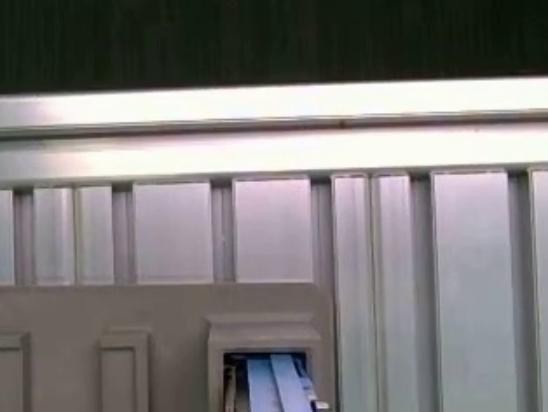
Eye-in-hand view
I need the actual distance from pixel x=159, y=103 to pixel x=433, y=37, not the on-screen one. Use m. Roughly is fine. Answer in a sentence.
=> The vector from pixel x=159, y=103 to pixel x=433, y=37 has a length of 0.92 m.
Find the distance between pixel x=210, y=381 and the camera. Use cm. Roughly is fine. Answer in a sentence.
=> From the lens, pixel x=210, y=381 is about 23 cm away.
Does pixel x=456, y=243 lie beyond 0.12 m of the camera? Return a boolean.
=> True
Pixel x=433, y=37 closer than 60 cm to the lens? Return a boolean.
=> False
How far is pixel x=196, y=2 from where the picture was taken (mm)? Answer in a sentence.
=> The camera is separated from pixel x=196, y=2 by 1089 mm.
